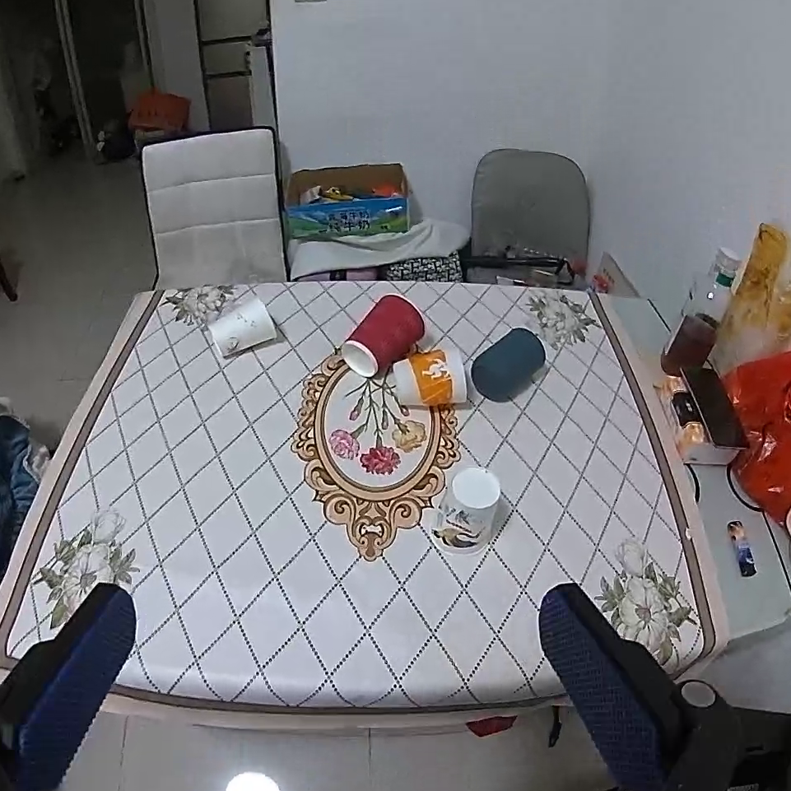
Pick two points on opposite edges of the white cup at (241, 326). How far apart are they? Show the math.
Actual span: about 9.5 cm
Edge pixels: (212, 338), (270, 315)
Apparent span = sqrt((270 - 212)^2 + (338 - 315)^2) = 62 px
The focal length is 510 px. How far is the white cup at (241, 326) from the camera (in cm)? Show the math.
Distance = focal length * actual span / apparent span = 510 * 9.5 / 62 = 78.1 cm
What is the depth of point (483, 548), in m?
0.556
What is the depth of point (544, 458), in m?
0.635
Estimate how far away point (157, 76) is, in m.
3.125
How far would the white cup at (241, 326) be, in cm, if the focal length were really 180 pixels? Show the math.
Distance = focal length * actual span / apparent span = 180 * 9.5 / 62 = 27.6 cm
